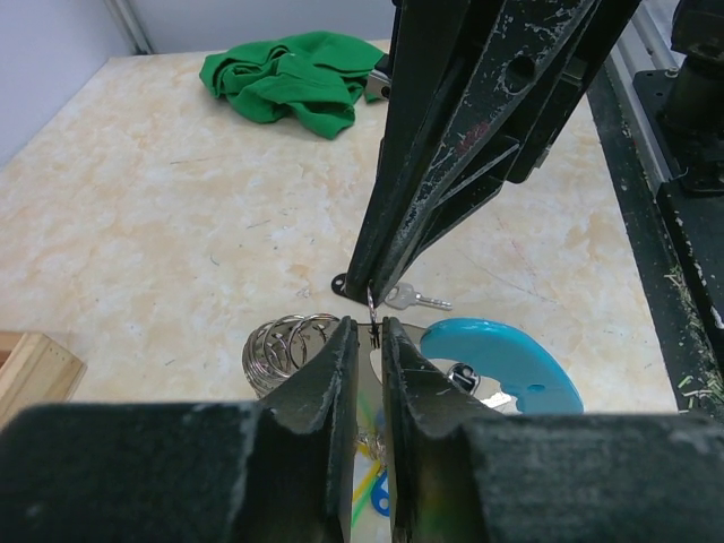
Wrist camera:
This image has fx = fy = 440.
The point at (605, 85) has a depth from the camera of 20.5 inches.
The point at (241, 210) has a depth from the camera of 17.5 inches.
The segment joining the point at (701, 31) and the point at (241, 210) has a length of 16.7 inches.
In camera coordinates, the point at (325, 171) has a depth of 18.4 inches.
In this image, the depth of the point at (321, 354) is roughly 4.3 inches.
